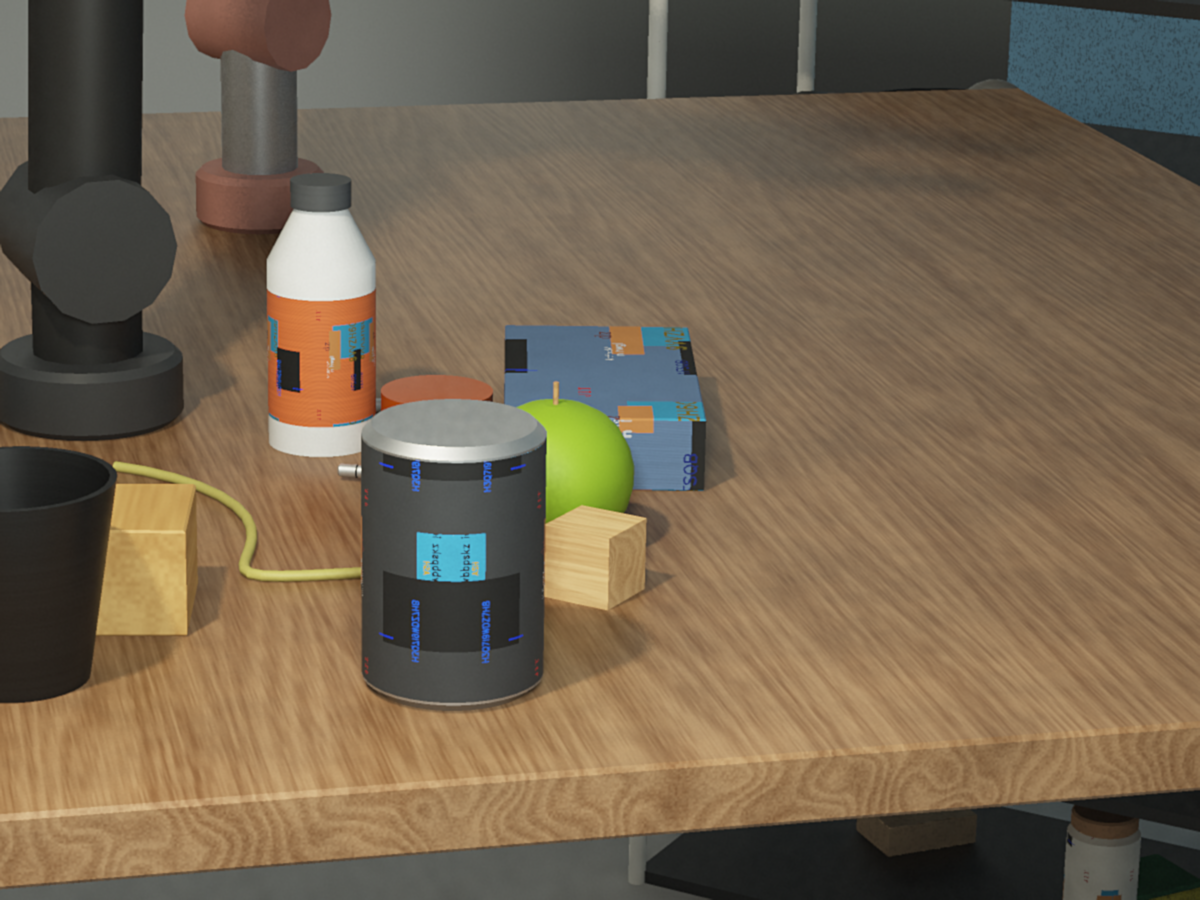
- the bottle at (320, 323) observed depth: 1.60 m
- range to the point at (647, 543): 1.50 m
- the can at (453, 553) depth: 1.28 m
- the box at (623, 388) distance from lens: 1.62 m
